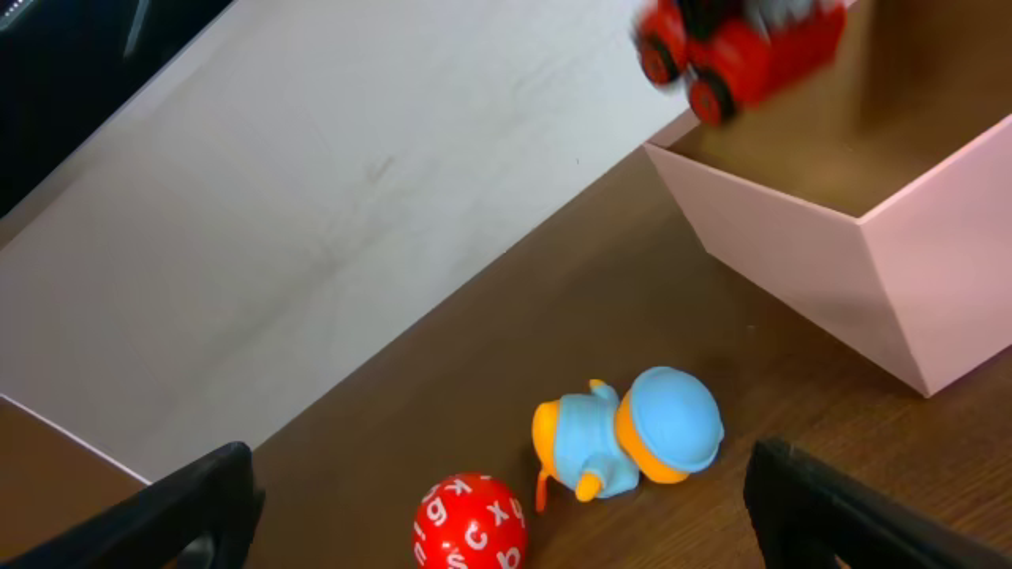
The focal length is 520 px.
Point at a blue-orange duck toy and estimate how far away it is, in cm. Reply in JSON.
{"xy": [606, 437], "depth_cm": 27.6}
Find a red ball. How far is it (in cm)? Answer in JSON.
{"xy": [468, 520], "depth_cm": 26.5}
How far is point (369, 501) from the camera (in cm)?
43.6
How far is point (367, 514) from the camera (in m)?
0.425
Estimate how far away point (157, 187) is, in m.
0.548
